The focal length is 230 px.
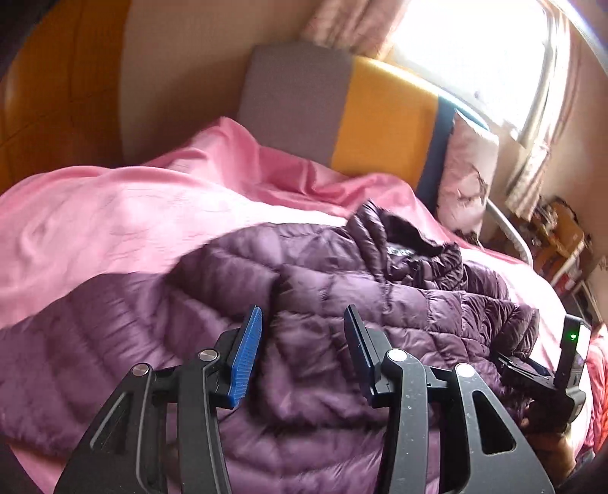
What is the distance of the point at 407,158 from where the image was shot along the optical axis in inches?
31.74

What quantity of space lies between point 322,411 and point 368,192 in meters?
0.74

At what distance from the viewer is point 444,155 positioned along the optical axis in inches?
30.64

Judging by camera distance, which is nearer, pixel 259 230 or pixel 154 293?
pixel 154 293

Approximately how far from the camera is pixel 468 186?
75.6 cm

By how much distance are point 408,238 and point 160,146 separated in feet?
3.92

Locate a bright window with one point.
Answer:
(475, 57)

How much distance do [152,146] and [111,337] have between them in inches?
47.34

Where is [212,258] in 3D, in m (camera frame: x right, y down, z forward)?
(-0.073, 0.002, 0.180)

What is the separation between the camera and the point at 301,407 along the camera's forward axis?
5.02 inches

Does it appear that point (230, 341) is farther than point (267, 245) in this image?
No

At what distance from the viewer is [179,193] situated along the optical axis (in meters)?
0.30

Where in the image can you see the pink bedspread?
(95, 213)

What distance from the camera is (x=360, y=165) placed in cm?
81.1

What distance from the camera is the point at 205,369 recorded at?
65 millimetres

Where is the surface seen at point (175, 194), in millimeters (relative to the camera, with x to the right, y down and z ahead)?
(-185, -88, 295)

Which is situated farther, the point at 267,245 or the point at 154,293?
the point at 267,245

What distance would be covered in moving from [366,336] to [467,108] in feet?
3.93

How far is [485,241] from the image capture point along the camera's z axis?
1464 mm
